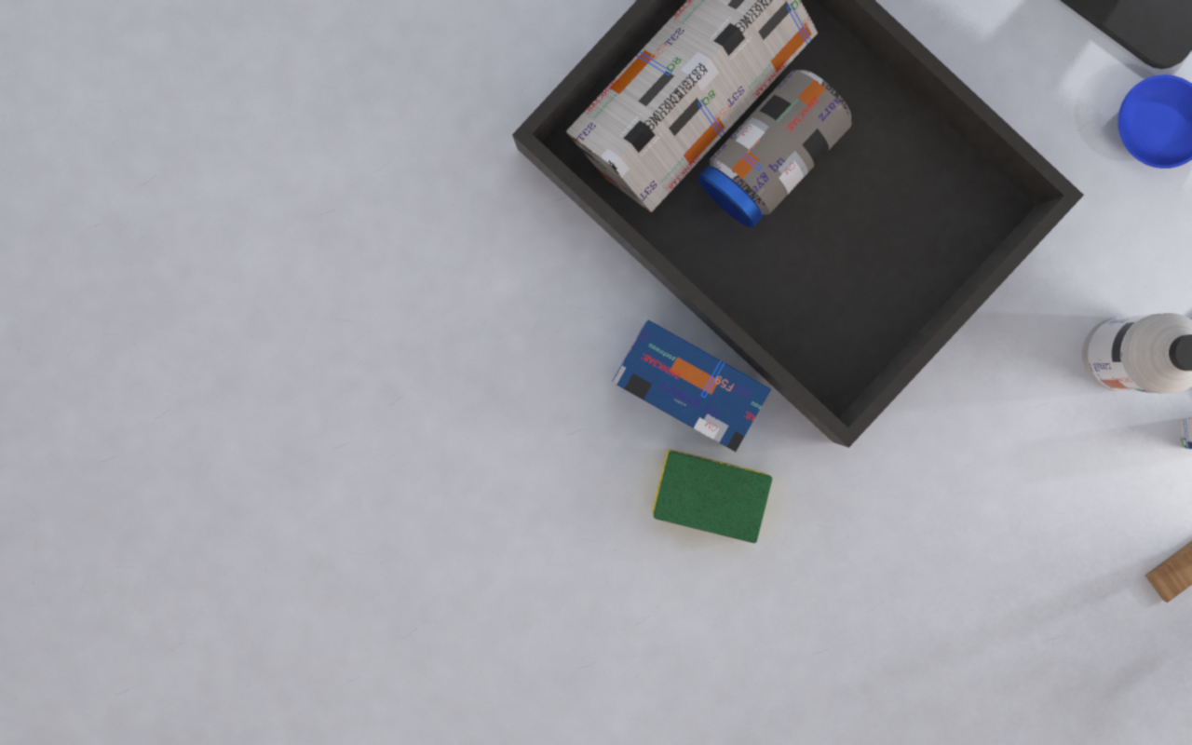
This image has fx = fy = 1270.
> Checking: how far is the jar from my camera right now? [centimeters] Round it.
It's 111 cm away.
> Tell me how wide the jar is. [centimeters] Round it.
Best guess: 7 cm.
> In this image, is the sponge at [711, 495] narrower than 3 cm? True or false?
false
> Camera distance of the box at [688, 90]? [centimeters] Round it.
Roughly 108 cm from the viewpoint.
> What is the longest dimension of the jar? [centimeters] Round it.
I'd guess 14 cm.
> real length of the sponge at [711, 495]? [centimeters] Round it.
Looks like 10 cm.
